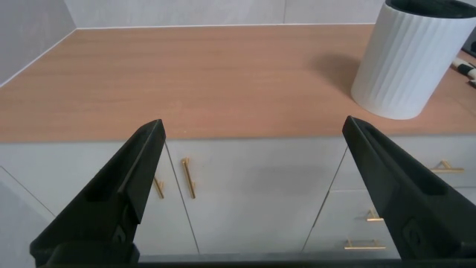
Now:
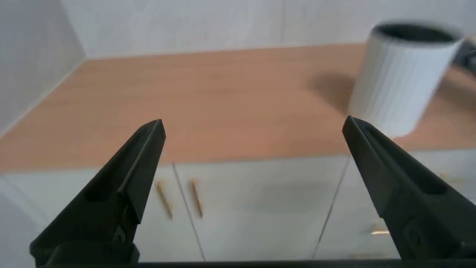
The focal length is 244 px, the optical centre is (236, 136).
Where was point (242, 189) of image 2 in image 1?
[237, 170]
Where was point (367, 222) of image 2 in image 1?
[362, 208]
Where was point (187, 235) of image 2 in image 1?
[178, 216]
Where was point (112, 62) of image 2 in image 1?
[105, 35]
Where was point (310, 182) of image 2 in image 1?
[308, 166]
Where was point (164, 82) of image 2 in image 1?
[159, 56]
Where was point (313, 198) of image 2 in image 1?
[310, 182]
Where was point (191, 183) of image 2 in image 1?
[184, 162]
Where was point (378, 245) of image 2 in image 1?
[373, 232]
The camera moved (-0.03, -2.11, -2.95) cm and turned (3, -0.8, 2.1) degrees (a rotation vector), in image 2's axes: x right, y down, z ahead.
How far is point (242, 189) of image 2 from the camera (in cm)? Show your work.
In image 1: (237, 170)
Lens distortion: small
Without the rotation = (237, 170) rotated by (-3, 0.8, -2.1) degrees = (242, 183)
Parallax in y = 183 − 189 = -6 px, too small to triangulate
Depth ≈ 61.1 cm
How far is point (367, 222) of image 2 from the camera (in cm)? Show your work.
In image 1: (362, 208)
Lens distortion: small
Without the rotation = (362, 208) rotated by (-3, 0.8, -2.1) degrees = (371, 218)
Parallax in x = 371 − 367 = 4 px, too small to triangulate
Depth ≈ 75.6 cm
